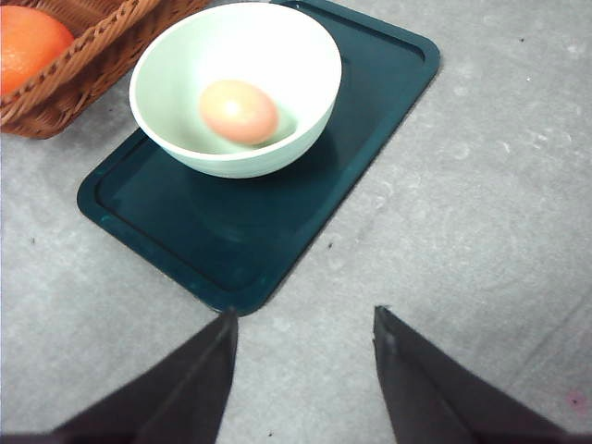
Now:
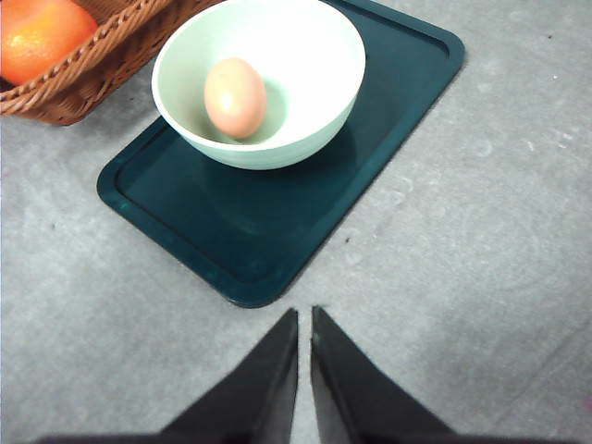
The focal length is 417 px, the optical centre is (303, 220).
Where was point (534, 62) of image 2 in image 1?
[508, 65]
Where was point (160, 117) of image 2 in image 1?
[139, 128]
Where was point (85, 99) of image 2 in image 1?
[63, 112]
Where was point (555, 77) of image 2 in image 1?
[528, 79]
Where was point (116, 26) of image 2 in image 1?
[92, 38]
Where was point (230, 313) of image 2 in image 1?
hidden
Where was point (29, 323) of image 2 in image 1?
[10, 340]
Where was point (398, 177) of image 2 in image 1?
[378, 181]
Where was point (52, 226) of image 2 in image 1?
[32, 240]
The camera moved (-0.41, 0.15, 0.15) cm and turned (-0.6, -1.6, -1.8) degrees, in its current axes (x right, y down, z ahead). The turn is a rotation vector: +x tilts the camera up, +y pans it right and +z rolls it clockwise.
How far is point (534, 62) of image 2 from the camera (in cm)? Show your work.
In image 1: (508, 65)
Lens distortion: small
With the camera's turn undone = (508, 65) rotated by (0.6, 1.6, 1.8) degrees = (528, 65)
Parallax in x = 528 - 534 = -6 px, too small to triangulate
Depth ~ 32.3 cm
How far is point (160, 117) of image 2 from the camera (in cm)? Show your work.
In image 1: (139, 128)
Lens distortion: small
With the camera's turn undone = (139, 128) rotated by (0.6, 1.6, 1.8) degrees = (155, 120)
Parallax in x = 155 - 160 = -5 px, too small to triangulate
Depth ~ 32.5 cm
